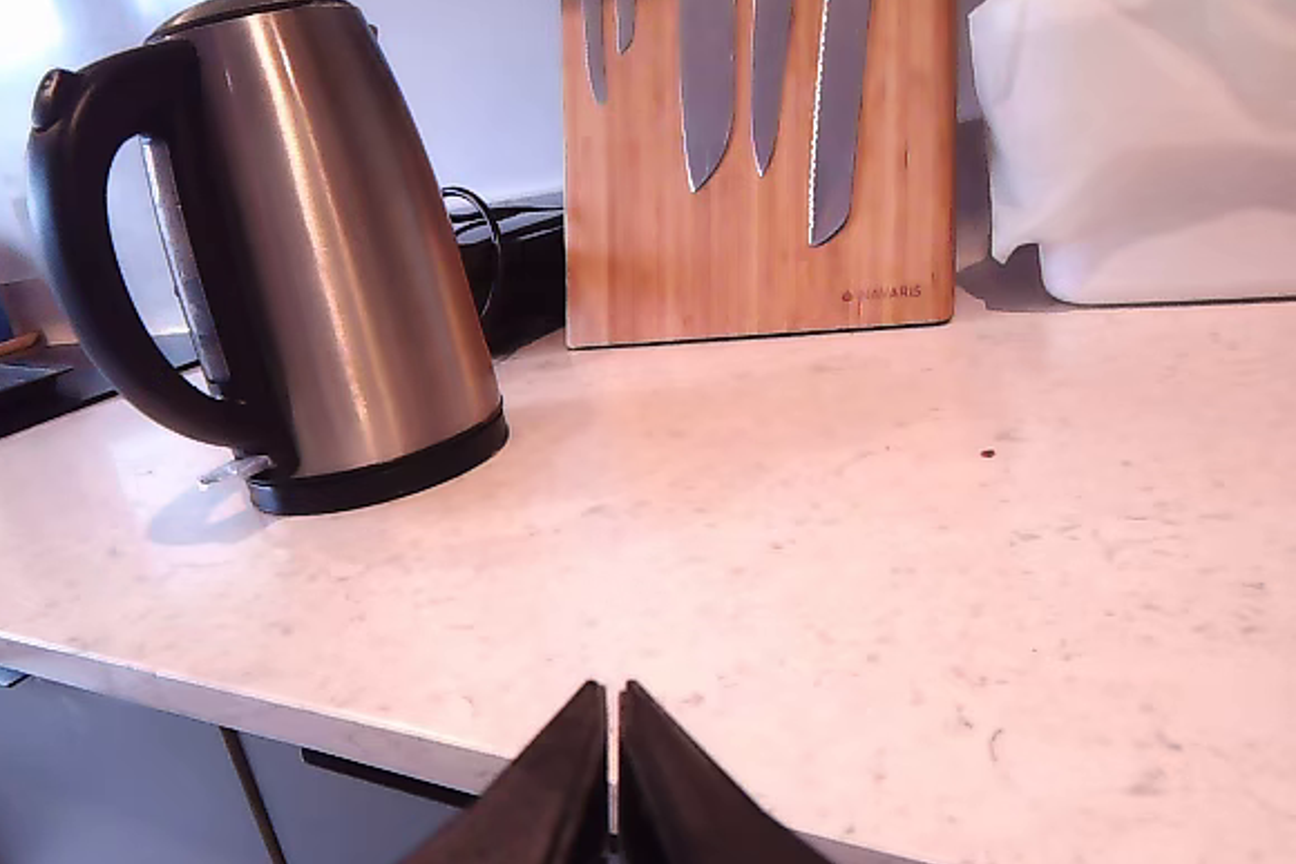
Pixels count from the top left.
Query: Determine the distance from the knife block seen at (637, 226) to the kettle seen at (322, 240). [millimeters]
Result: About 308 mm.
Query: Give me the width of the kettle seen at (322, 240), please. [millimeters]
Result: Maybe 191 mm.
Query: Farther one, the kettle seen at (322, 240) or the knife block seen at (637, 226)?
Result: The knife block, I'd say.
